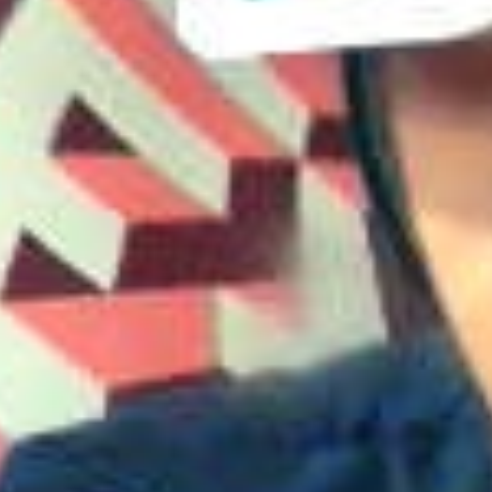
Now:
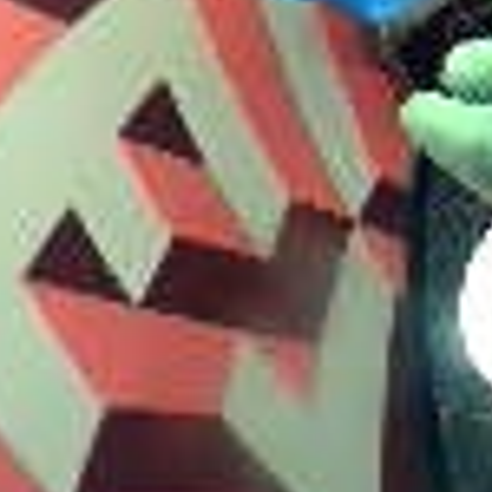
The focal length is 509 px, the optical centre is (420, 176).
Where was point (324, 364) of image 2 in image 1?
[308, 292]
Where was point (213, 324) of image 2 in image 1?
[189, 288]
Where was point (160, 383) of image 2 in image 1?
[152, 352]
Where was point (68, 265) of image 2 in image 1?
[36, 278]
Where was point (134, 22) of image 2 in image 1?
[30, 53]
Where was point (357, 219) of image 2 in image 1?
[303, 158]
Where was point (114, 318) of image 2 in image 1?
[93, 309]
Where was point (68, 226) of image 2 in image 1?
[27, 245]
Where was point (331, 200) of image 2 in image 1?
[270, 147]
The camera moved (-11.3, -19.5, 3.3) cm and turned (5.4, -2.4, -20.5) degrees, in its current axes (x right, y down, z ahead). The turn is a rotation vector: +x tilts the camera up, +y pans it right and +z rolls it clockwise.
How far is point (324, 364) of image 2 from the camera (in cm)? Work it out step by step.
In image 1: (308, 292)
Lens distortion: too large to triangulate
Estimated depth ≈ 143.3 cm
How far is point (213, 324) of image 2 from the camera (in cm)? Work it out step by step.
In image 1: (189, 288)
Lens distortion: too large to triangulate
Estimated depth ≈ 123.6 cm
